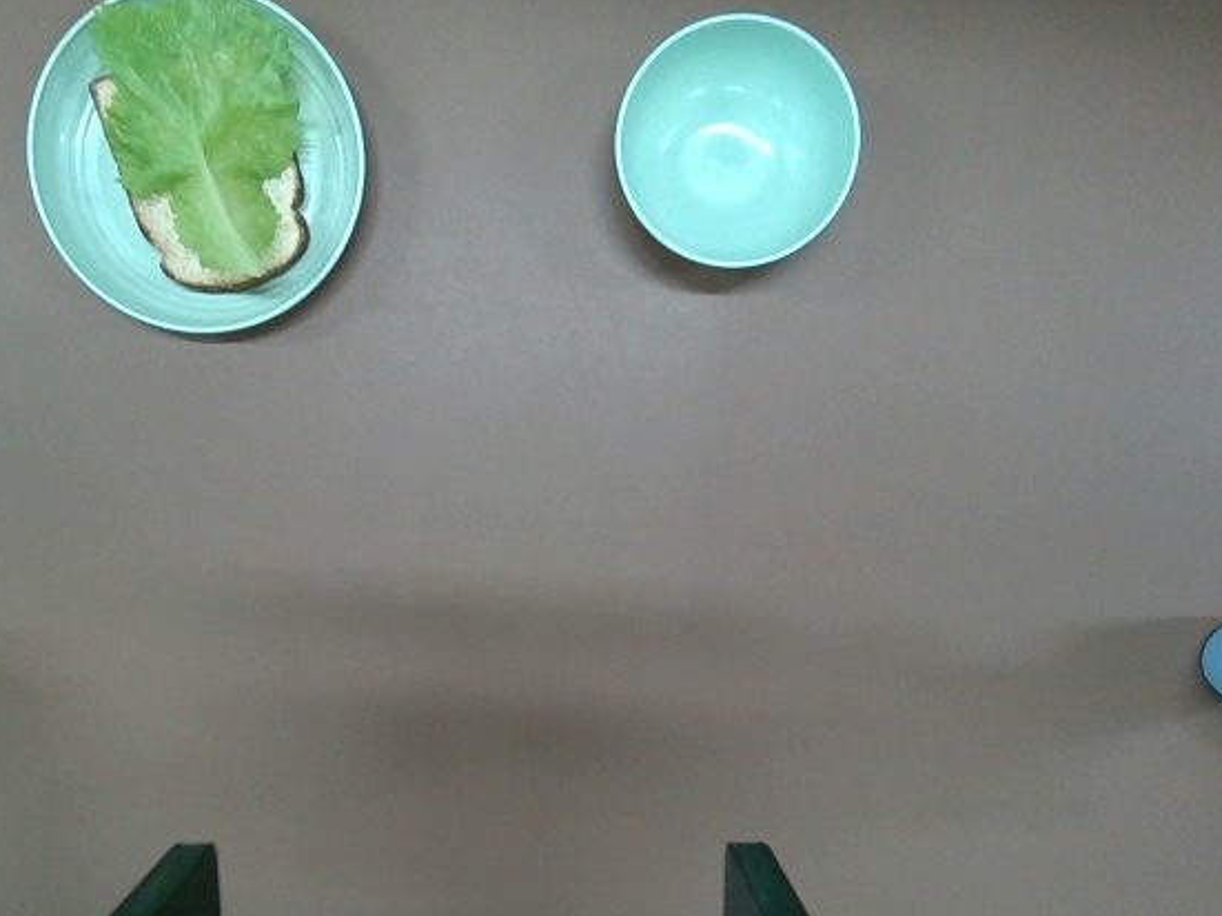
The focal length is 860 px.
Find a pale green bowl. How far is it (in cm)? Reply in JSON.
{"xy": [739, 123], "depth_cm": 51.1}
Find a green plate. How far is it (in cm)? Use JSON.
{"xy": [85, 211], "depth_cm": 52.2}
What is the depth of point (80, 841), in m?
0.596
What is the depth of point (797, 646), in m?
0.569
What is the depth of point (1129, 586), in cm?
56.1
